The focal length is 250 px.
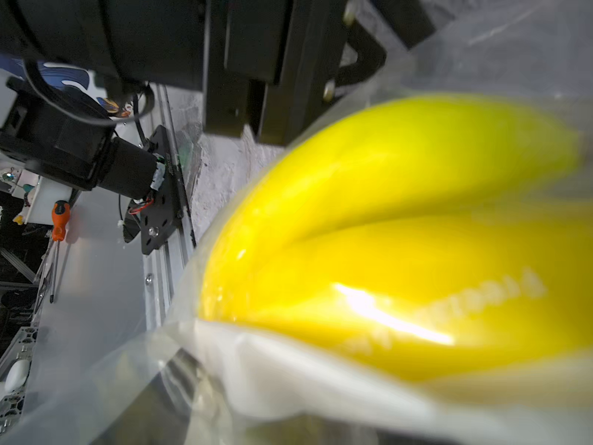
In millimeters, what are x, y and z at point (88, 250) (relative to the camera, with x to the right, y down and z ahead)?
(-384, 49, 438)

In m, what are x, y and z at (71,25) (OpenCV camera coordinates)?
(-0.086, -0.070, 0.088)

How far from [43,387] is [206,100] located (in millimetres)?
556

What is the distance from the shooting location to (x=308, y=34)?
0.09 metres

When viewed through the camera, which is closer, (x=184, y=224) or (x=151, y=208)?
(x=184, y=224)

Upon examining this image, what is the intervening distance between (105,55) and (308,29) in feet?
0.28

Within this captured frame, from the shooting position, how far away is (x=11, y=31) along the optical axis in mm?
89

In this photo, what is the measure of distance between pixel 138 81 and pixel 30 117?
190 mm

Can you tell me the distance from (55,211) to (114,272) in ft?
1.31

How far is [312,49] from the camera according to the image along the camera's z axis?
3.46 inches

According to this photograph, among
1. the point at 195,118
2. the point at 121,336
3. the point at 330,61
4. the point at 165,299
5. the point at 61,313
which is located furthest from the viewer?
the point at 61,313

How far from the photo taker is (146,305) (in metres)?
0.27

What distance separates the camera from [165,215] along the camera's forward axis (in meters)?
0.28

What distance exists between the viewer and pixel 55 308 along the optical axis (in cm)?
46.1

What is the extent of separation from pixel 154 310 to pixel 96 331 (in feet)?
0.49

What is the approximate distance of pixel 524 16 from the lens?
5.22 inches

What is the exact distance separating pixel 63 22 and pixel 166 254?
8.98 inches

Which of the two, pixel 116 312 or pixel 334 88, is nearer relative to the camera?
pixel 334 88

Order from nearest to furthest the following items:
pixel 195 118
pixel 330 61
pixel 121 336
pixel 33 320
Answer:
pixel 330 61 < pixel 121 336 < pixel 195 118 < pixel 33 320

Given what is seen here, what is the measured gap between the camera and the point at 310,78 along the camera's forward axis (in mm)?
93

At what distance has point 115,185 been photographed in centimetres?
28.8

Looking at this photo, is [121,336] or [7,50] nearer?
[7,50]

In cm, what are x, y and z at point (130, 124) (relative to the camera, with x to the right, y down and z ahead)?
(-34.4, -18.8, 49.3)
